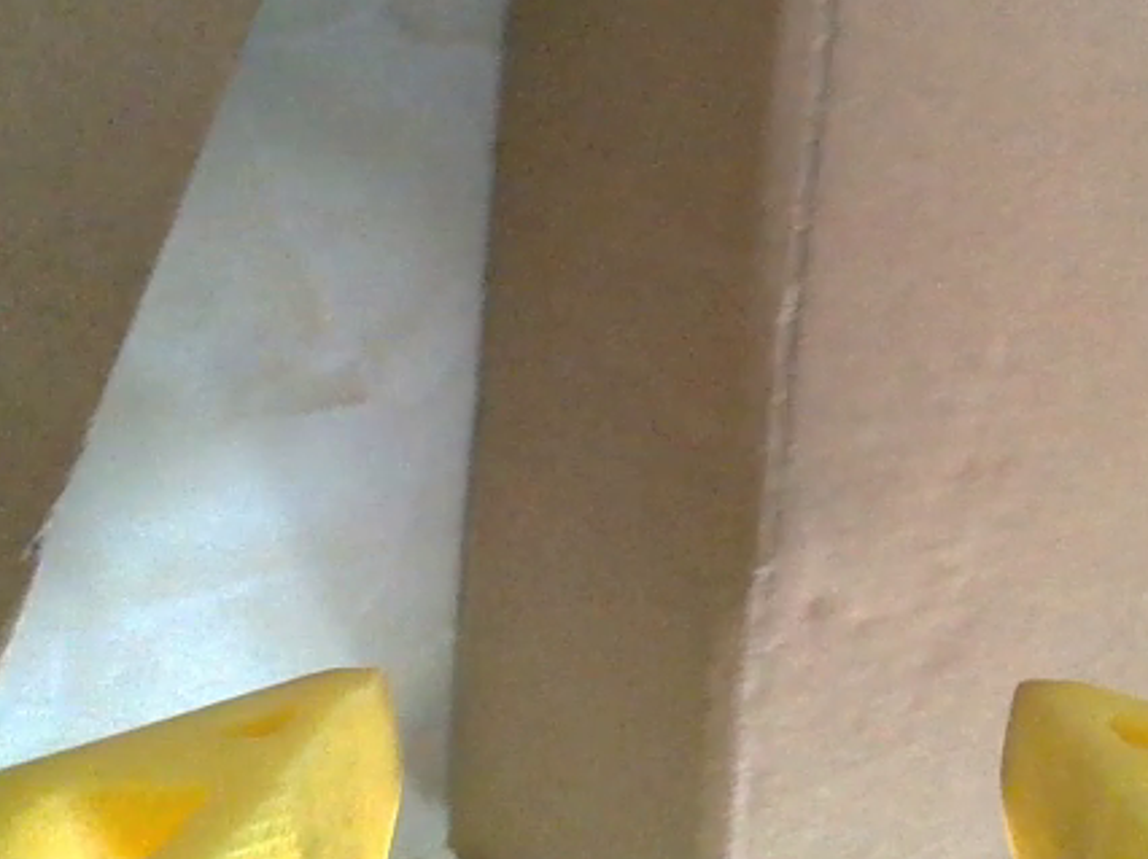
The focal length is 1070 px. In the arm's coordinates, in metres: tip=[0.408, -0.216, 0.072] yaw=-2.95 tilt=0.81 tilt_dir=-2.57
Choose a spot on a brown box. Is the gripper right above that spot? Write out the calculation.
Brown box: at (941, 30)
Spot straight below the gripper: (394, 556)
Gap right in the image ~ 0.041 m
Gap up in the image ~ 0.063 m
Image right, in the arm's axes = (cos(yaw), sin(yaw)) = (cos(-2.95), sin(-2.95)) = (-0.982, -0.190)
Image up, in the arm's axes = (-sin(yaw), cos(yaw)) = (0.190, -0.982)
Move = gap right * image right + gap up * image up = 0.041 * (-0.982, -0.190) + 0.063 * (0.190, -0.982) = (-0.028, -0.070) m
New position = tip + move = (0.408, -0.216) + (-0.028, -0.070) = (0.380, -0.286) m
Distance to move = sqrt((-0.028)**2 + (-0.070)**2) = 0.075 m
Lined up (within 0.02 m)? 0.075 >= 0.02, so no
